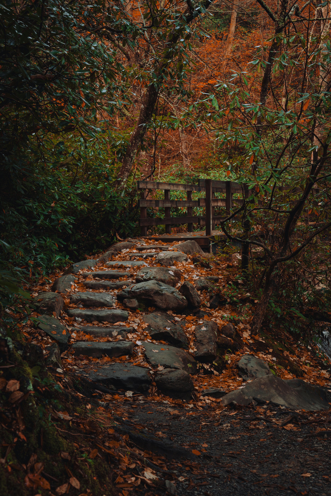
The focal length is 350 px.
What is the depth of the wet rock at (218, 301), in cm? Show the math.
Endpoints: (208, 301), (226, 301)
Real span ≈ 31.6 cm
Apparent span = 226 - 208 = 18 px
Distance = focal length × real span / apparent span = 350 × 31.6 / 18 = 614.4 cm
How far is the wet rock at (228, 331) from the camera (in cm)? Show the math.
Endpoints: (230, 323), (231, 338)
Real span ≈ 23.6 cm
Apparent span = √((231 - 230)² + (338 - 323)²) = 15 px
Distance = focal length × real span / apparent span = 350 × 23.6 / 15 = 550.7 cm
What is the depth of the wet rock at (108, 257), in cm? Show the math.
Endpoints: (99, 262), (115, 251)
Real span ≈ 38.9 cm
Apparent span = √((115 - 99)² + (262 - 251)²) = 19 px
Distance = focal length × real span / apparent span = 350 × 38.9 / 19 = 716.6 cm
